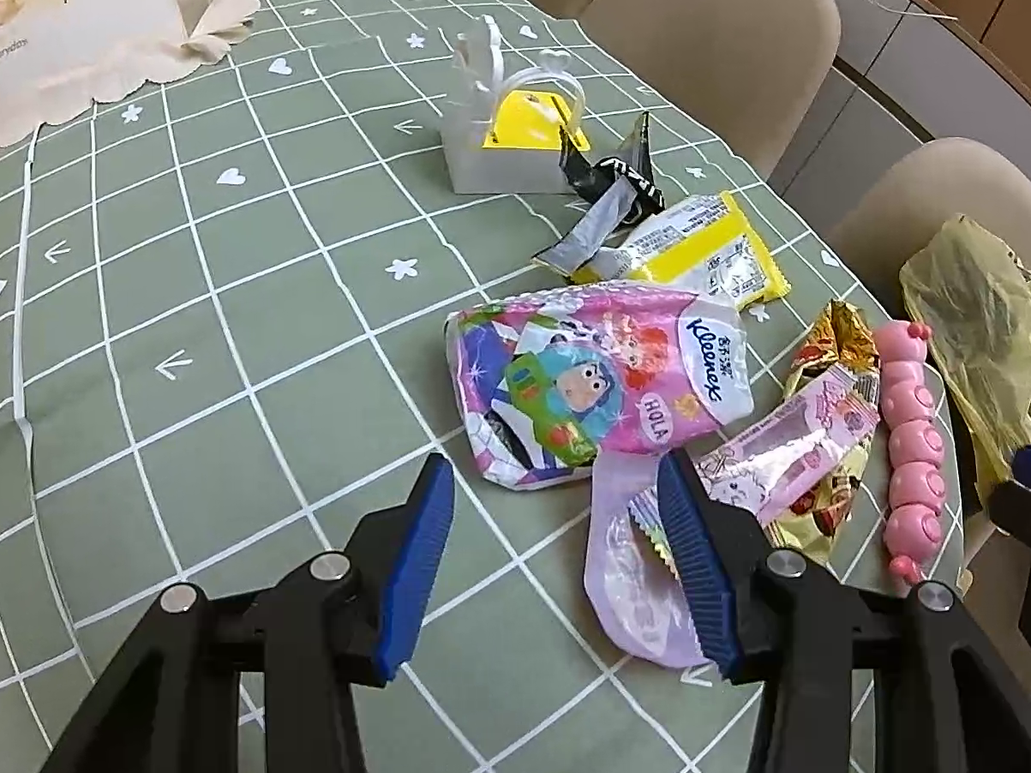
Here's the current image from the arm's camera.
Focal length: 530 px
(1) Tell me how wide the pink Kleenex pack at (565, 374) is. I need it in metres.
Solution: Looks like 0.060 m.
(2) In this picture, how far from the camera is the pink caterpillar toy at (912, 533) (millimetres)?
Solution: Roughly 184 mm from the viewpoint.
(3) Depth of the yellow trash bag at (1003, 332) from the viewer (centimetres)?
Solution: Somewhere near 25.4 cm.
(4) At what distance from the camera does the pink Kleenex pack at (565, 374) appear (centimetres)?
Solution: Its depth is about 17.8 cm.
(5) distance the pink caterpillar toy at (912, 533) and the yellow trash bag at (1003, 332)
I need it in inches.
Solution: It comes to 7.1 in.
